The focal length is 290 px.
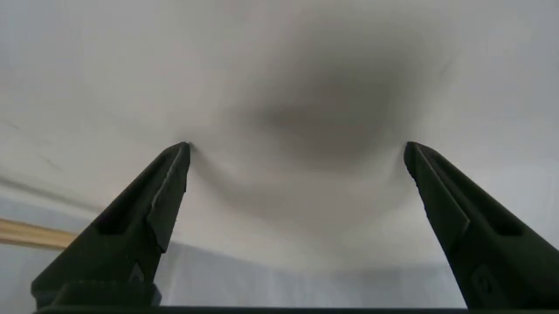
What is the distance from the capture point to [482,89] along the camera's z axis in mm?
119
